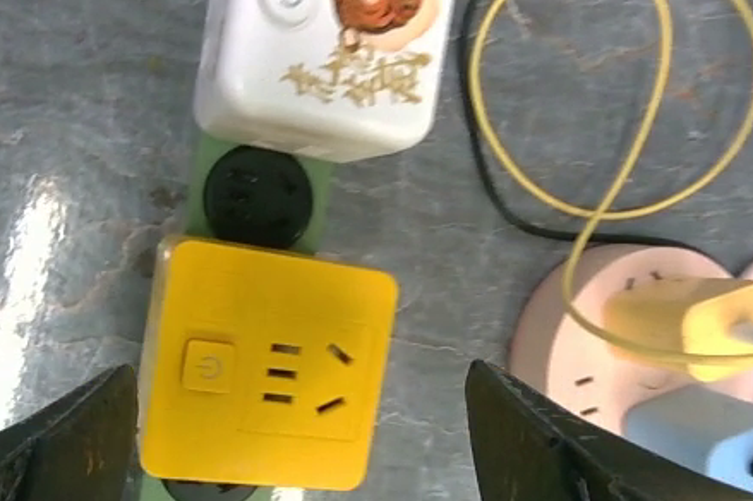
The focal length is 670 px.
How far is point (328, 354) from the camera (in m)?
0.171
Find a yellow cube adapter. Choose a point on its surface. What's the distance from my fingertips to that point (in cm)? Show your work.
Where the fingertips would meet: pixel (300, 385), depth ≈ 14.9 cm
Yellow cube adapter: pixel (266, 349), depth ≈ 16.7 cm
Forward = object depth - fingertip depth = 16.7 - 14.9 = 1.8 cm
Right of the fingertips ≈ -0.9 cm
Down from the fingertips ≈ -0.7 cm
Total distance = √(forward² + right² + down²) = √(1.8² + (-0.9)² + (-0.7)²) = 2.1 cm
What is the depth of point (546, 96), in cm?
27.5
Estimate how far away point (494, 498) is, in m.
0.129
